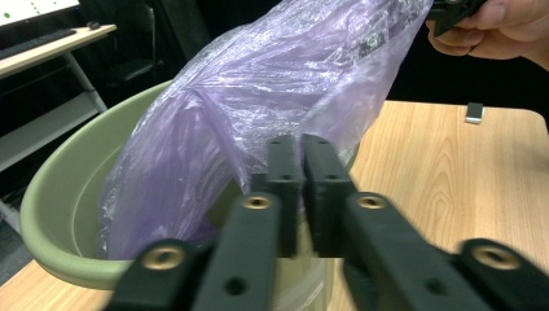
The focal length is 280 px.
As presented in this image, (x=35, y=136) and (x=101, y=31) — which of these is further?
(x=35, y=136)

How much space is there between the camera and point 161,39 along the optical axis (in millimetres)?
1834

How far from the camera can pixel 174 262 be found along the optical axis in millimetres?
59

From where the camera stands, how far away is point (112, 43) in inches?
77.65

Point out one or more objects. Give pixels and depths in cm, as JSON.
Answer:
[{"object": "bucket", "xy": [58, 195], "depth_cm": 18.5}]

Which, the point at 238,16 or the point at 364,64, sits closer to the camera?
the point at 364,64

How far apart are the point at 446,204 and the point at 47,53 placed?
162.3cm

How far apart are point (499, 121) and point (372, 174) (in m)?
0.226

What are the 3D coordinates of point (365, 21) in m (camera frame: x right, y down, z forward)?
(0.053, -0.079, 0.164)

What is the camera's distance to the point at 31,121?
1600 mm

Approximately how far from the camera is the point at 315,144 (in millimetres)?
102

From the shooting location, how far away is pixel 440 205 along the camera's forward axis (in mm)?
336

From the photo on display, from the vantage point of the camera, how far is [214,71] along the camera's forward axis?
0.156 meters

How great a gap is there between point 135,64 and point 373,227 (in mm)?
2151

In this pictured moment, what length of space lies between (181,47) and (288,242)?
153.7 cm

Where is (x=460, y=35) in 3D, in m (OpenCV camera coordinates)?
(0.159, -0.103, 0.239)

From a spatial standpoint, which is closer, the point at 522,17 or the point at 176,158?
the point at 176,158

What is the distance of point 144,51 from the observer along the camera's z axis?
6.753 feet
